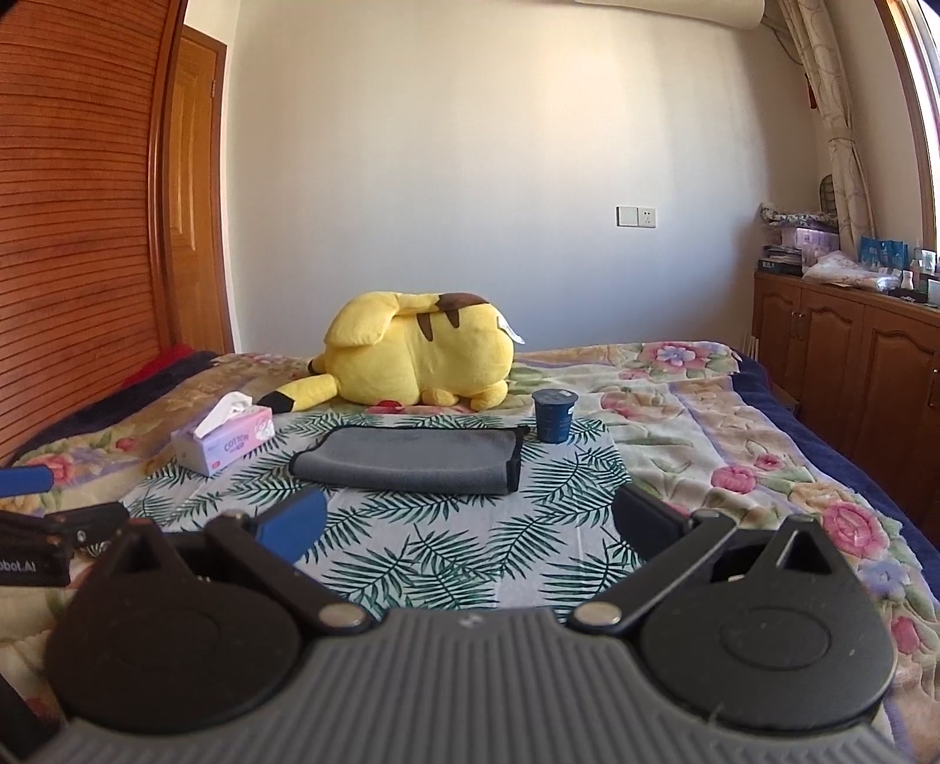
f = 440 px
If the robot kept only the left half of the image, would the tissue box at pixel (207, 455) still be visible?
yes

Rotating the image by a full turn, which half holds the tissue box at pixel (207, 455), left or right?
left

